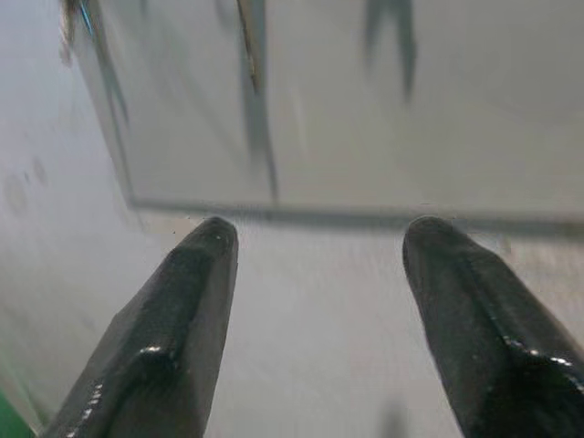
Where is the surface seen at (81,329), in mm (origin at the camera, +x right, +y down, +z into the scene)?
(-288, 156, 502)

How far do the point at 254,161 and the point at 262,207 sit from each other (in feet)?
0.086

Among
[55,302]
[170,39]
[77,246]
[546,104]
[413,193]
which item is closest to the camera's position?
[546,104]

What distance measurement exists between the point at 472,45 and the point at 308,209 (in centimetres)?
9.9

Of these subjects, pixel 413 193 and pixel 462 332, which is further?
pixel 413 193

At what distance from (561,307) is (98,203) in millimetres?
341

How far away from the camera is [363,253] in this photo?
178 mm

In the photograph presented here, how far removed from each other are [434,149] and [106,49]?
21.6 centimetres

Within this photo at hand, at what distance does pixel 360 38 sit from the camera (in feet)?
0.458

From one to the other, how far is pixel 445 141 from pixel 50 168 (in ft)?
1.252

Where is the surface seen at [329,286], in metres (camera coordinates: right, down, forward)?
(0.020, 0.038, 0.200)

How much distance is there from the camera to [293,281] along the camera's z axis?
0.216 metres

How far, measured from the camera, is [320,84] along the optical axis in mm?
156

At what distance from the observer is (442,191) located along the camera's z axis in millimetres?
142

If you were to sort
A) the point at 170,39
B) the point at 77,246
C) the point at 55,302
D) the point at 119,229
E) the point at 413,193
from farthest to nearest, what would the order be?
1. the point at 55,302
2. the point at 77,246
3. the point at 119,229
4. the point at 170,39
5. the point at 413,193

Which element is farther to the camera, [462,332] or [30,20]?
[30,20]

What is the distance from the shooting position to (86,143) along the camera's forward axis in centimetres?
30.4

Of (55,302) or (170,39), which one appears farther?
(55,302)

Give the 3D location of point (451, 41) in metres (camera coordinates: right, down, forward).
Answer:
(0.053, -0.058, 0.123)

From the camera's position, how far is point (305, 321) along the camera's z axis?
22.2cm

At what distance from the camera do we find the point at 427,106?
0.134m

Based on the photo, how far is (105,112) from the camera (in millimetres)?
267

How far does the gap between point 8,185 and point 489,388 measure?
22.34 inches
